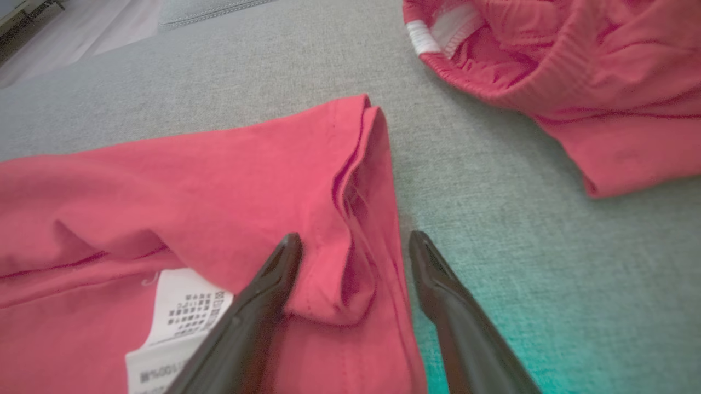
Question: If I'm looking through this camera, how far away is the spot at 265,232?
Answer: around 103 millimetres

Question: Estimate how far the spot at 184,226 lies from the spot at 549,283 in the physical scene.
Answer: around 127 millimetres

Question: Depth reading at the spot at 549,283?
Answer: around 88 millimetres

Question: Camera-to-spot at 109,39 range?
Answer: around 1344 millimetres

